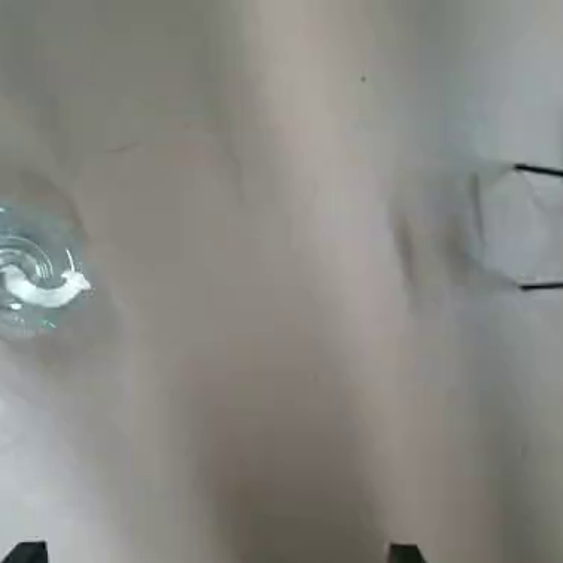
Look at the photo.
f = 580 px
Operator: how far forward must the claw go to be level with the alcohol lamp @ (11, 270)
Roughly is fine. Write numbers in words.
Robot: Twenty-three centimetres.
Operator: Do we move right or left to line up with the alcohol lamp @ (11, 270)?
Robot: Left.
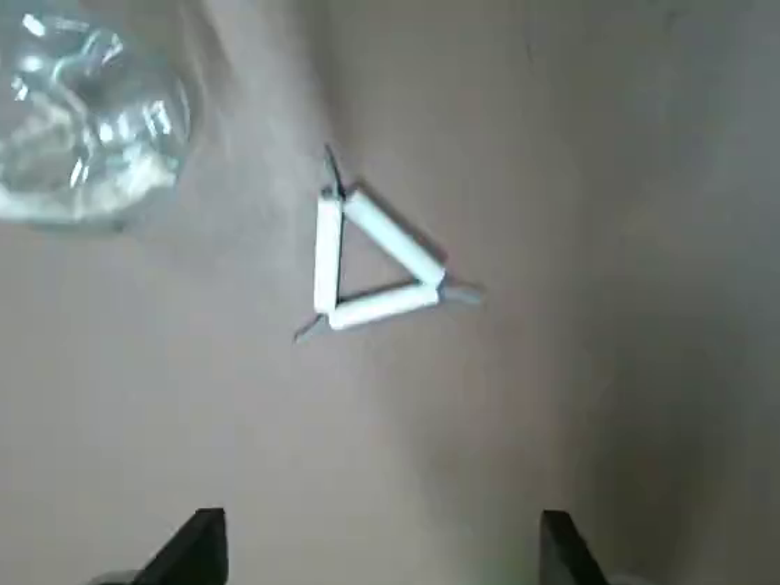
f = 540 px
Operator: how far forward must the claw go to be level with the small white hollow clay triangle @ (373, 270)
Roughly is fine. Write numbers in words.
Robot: Twelve centimetres.
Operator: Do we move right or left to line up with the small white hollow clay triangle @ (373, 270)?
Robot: Left.
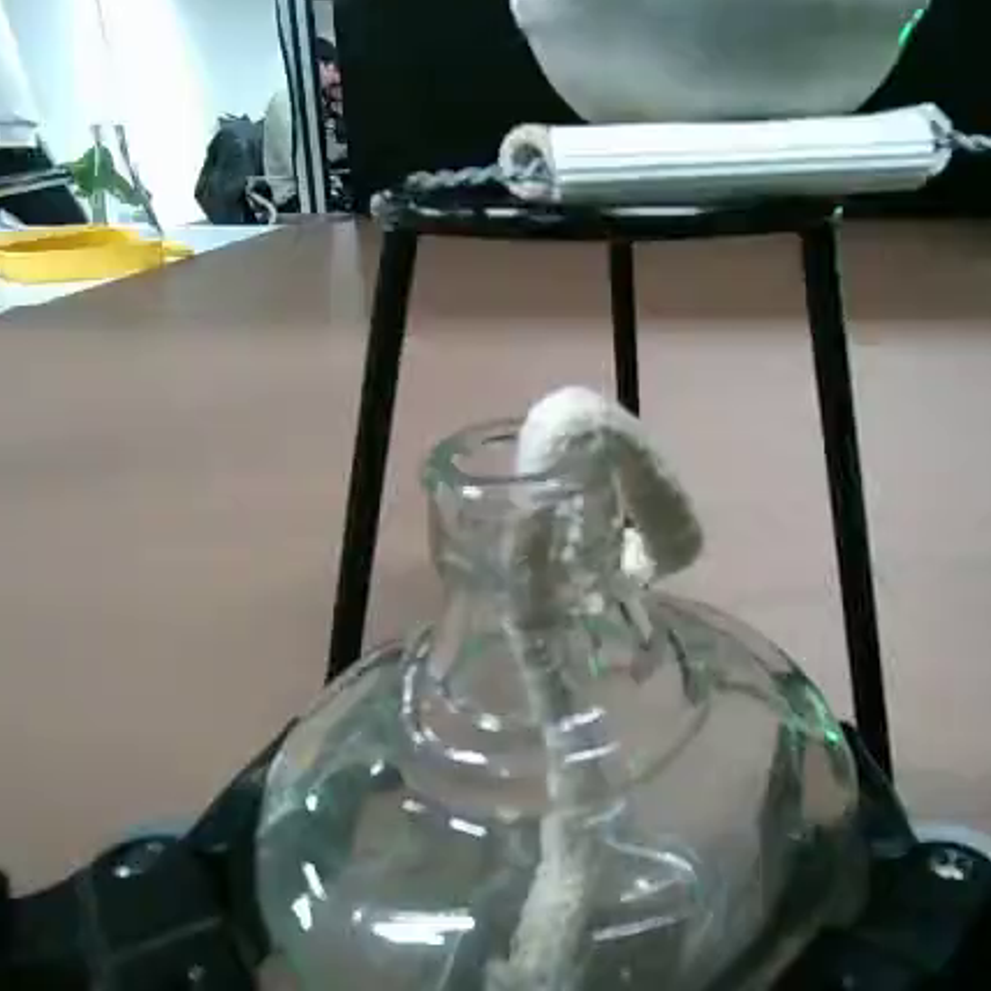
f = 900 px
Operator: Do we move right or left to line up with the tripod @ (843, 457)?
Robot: Right.
